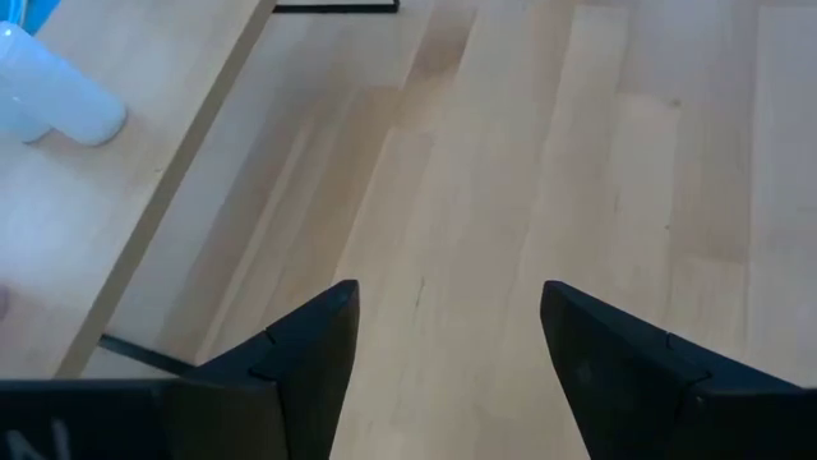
Q1. For alignment with the white bottle near (64,100), would you move the gripper left or right?
A. left
B. right
A1. A. left

Q2. What's the end-effector-frame vertical offset between the gripper's line and the white bottle near (64,100)?
A. 4.8 centimeters up
B. 4.8 centimeters down
A2. A. 4.8 centimeters up

Q3. Would a 7.4 centimeters advance of the TCP along its approach vector fall short of the white bottle near (64,100)?
A. Yes
B. No
A3. A. Yes

